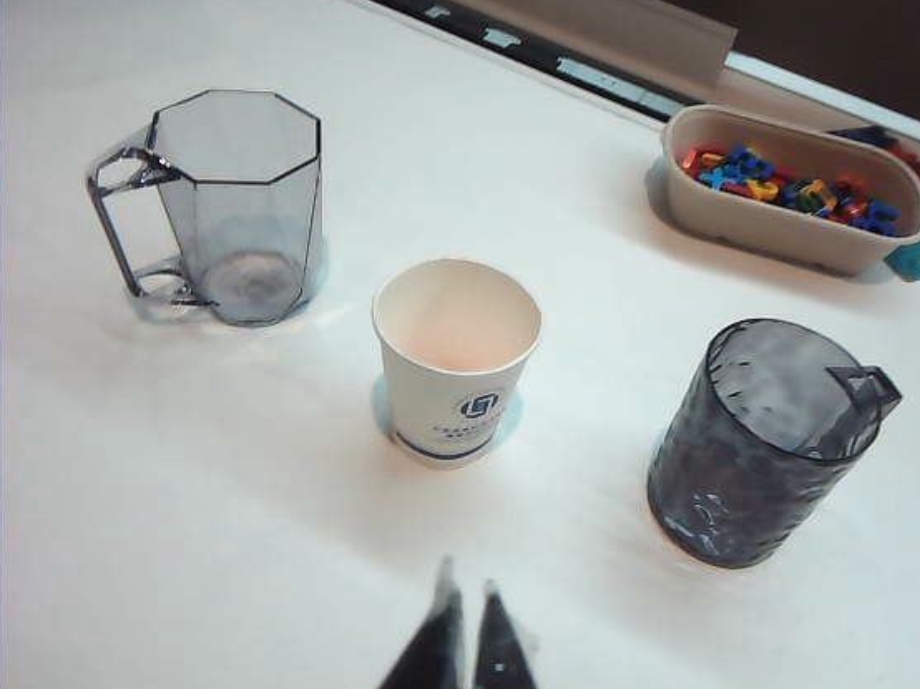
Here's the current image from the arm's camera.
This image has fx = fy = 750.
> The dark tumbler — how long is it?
0.120 m.
